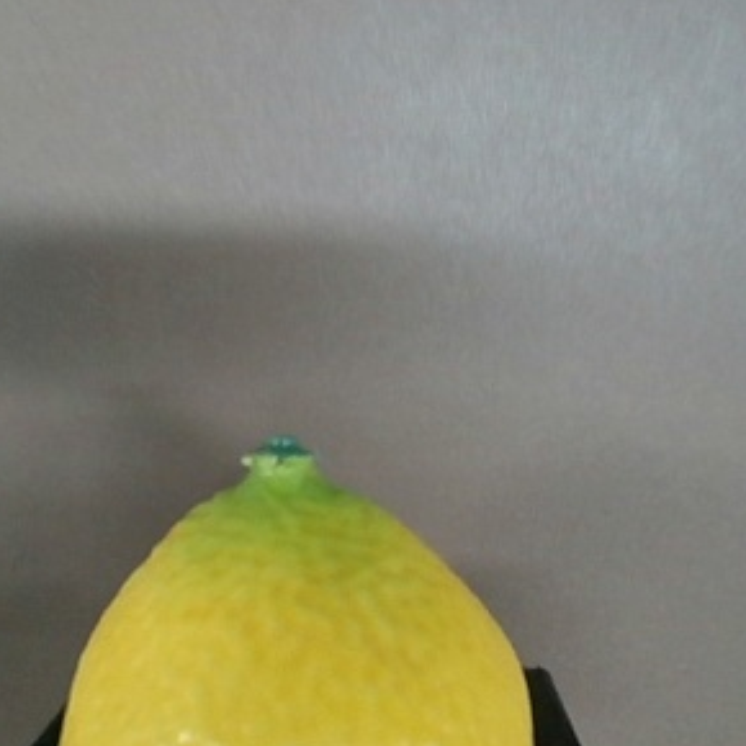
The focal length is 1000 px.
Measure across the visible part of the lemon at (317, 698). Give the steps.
Physical span ≈ 5.3 cm
Edges: (70, 698), (526, 698)
Span in pixels = 526 − 70 = 456 px
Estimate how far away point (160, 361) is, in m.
0.203
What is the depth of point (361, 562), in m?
0.116
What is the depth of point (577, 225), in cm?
20.2
